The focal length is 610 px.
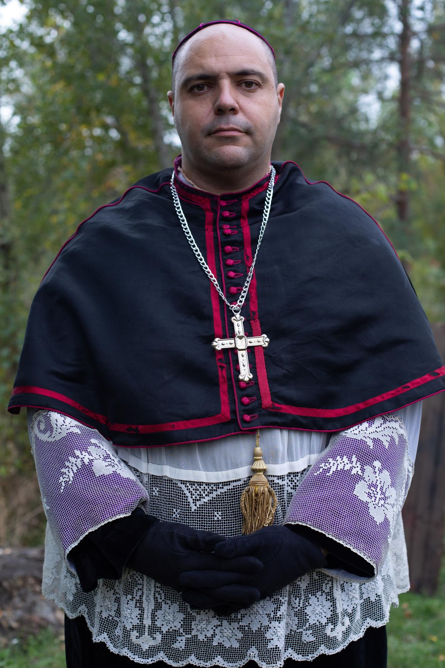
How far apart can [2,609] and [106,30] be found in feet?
13.5

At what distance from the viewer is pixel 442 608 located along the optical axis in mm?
4099

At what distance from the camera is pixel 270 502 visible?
1.64 m

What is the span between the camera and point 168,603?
1.66 meters

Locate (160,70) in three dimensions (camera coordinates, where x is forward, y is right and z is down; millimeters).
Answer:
(4743, -476, -2041)

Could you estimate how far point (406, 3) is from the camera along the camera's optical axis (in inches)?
278

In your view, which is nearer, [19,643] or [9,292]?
[19,643]

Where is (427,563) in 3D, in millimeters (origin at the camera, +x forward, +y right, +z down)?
(4318, 1446, 1617)

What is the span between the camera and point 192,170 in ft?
6.56

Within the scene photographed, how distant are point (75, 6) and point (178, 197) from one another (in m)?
3.33

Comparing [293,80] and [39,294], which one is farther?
[293,80]

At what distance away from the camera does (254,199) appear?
2.00 m

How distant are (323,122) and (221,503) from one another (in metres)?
6.87

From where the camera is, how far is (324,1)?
17.3 feet

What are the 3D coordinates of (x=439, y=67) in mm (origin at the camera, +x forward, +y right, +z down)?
(8405, 2986, -3669)

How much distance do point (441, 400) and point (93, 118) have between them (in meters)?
3.64

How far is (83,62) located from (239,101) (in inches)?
144

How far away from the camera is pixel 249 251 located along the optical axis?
75.9 inches

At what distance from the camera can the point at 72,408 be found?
5.68 ft

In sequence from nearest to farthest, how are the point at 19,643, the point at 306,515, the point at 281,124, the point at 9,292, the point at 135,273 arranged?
the point at 306,515
the point at 135,273
the point at 19,643
the point at 9,292
the point at 281,124

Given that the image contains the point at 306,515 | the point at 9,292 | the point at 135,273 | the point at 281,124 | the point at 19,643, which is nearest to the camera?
the point at 306,515

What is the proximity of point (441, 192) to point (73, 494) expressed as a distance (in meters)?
12.1

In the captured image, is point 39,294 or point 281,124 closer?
point 39,294
